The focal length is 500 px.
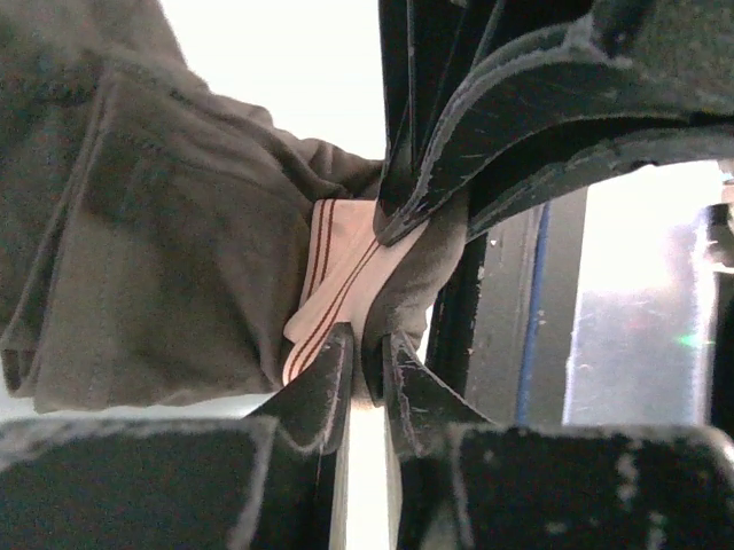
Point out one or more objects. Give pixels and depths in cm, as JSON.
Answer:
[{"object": "underwear", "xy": [149, 241], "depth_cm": 13.4}]

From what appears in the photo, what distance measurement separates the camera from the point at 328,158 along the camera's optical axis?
0.18 m

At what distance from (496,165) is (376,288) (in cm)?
4.7

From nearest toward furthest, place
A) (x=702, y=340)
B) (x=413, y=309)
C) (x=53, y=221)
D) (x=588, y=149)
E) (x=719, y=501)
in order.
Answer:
(x=719, y=501) < (x=588, y=149) < (x=53, y=221) < (x=413, y=309) < (x=702, y=340)

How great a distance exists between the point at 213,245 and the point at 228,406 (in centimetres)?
6.2

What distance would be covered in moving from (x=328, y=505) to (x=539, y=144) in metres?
0.09

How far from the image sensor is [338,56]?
0.20 meters

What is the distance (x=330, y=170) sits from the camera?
18.1 centimetres

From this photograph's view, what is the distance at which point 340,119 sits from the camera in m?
0.20

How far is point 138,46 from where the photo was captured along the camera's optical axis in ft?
0.45

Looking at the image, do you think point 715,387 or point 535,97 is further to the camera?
point 715,387

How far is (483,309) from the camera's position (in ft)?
0.90

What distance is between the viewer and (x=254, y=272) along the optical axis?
160 mm

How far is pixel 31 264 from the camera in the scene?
0.12 m

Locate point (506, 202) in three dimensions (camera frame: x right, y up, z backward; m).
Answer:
(0.035, 0.019, -0.125)

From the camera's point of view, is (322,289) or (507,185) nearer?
(507,185)

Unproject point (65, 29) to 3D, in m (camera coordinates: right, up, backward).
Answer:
(-0.075, 0.061, -0.123)

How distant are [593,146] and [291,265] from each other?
0.10m
